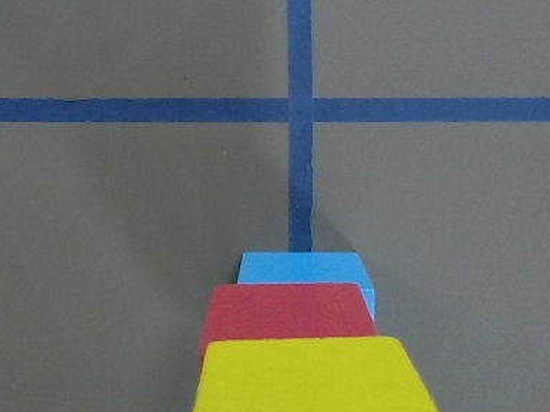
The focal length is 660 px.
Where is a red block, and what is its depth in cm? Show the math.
Position in the image: (246, 310)
Edge pixels: (205, 323), (363, 300)
Size in pixels = √((363 - 205)² + (323 - 300)²) = 160 px
Physical size ≈ 4.9 cm
Distance = focal length · physical size / size in pixels = 660 · 4.9 / 160 = 20.2 cm
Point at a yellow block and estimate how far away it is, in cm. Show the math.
Position in the image: (307, 392)
Edge pixels: (198, 392), (428, 392)
Size in pixels = 428 - 198 = 230 px
Physical size ≈ 5.0 cm
Distance = focal length · physical size / size in pixels = 660 · 5.0 / 230 = 14.3 cm
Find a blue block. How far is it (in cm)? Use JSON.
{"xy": [262, 267], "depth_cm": 25.9}
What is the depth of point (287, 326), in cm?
19.4
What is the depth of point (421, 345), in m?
0.278
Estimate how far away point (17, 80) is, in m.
0.276
